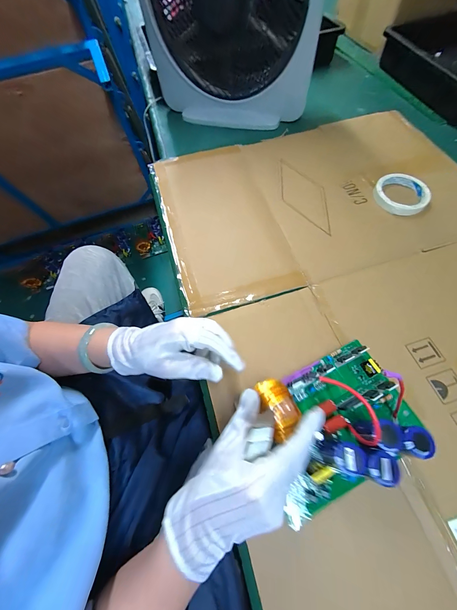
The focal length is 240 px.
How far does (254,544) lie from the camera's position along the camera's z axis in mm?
263

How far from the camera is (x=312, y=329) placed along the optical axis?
0.375 metres

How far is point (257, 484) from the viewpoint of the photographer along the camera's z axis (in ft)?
0.659

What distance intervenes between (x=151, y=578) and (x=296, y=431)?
21.3 cm

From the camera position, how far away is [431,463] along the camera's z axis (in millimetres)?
286

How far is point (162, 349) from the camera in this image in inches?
10.85

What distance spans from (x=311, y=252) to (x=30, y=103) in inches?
30.84

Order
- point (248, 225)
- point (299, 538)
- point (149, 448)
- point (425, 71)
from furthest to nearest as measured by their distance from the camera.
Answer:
point (425, 71) → point (248, 225) → point (149, 448) → point (299, 538)

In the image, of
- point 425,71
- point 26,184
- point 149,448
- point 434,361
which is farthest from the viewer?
point 26,184

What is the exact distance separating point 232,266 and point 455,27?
1039mm

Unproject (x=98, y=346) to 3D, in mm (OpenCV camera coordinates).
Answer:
(-179, 56, 333)

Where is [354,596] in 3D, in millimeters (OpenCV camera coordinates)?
(123, 285, 237)

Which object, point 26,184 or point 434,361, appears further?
point 26,184

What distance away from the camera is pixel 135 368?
11.67 inches

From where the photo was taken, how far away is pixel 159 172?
0.549m

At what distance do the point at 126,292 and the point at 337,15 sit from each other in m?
1.110

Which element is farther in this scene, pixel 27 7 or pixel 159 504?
pixel 27 7

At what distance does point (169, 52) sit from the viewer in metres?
0.545

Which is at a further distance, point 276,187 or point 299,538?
point 276,187

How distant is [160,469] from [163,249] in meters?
0.876

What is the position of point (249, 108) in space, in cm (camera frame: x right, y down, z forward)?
(5.3, -48.8, 60.3)

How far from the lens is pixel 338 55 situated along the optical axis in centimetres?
76.5

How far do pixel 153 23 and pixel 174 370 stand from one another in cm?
71.7
